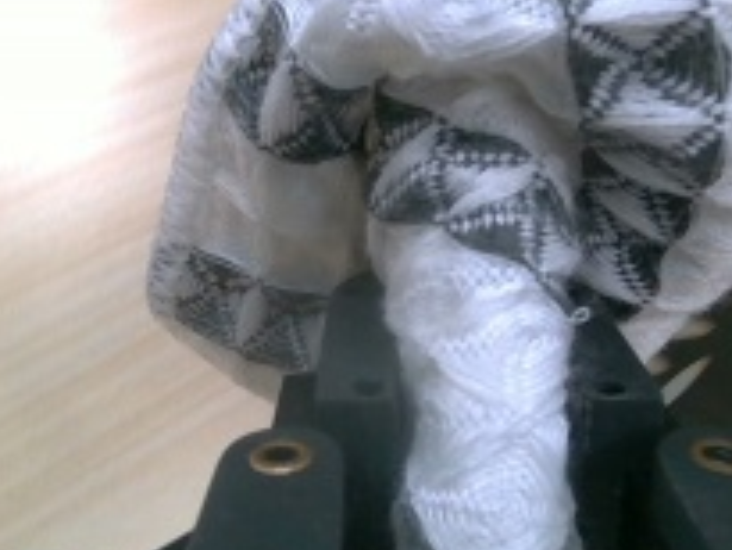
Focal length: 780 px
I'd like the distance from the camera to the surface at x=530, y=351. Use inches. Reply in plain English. It's about 3.0 inches away.
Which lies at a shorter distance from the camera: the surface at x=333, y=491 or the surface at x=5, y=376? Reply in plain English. The closer one is the surface at x=333, y=491.
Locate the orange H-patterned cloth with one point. This image doesn't seem to have an orange H-patterned cloth in it.
